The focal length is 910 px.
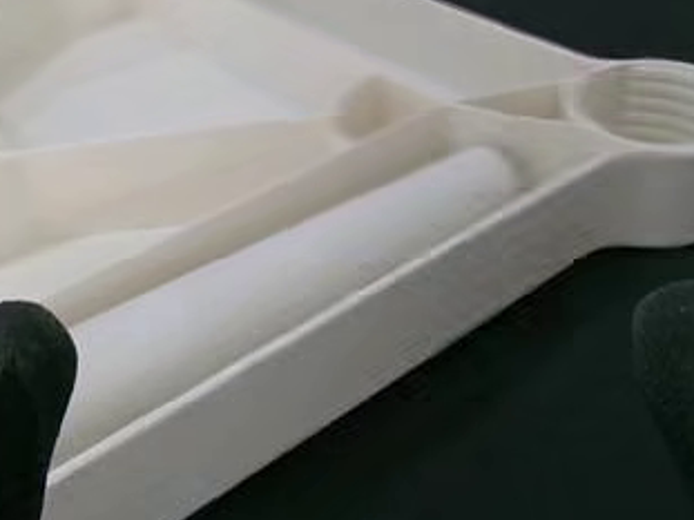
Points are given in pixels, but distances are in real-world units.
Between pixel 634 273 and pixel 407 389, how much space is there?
0.08 metres

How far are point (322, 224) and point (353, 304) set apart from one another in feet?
0.11

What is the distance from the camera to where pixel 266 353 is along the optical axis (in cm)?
18.7

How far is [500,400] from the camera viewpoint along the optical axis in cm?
22.7

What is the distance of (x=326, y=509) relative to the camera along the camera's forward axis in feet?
0.68

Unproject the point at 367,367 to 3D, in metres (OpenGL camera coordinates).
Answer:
(0.005, -0.024, -0.211)

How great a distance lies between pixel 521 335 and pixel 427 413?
3.5cm

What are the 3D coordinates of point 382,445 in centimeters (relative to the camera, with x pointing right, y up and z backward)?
(0.8, -4.4, -21.9)

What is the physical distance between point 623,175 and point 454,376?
0.07m

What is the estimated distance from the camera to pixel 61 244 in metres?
0.27

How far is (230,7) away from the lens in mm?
359

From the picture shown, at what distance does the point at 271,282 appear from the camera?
0.21 meters

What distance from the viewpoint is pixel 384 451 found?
0.717 ft

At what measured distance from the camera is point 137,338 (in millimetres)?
191

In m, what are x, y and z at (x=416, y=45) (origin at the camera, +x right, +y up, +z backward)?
(0.025, 0.076, -0.322)

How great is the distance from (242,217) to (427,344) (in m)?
0.06

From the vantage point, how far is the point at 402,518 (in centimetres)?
20.7

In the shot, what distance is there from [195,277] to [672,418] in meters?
0.14
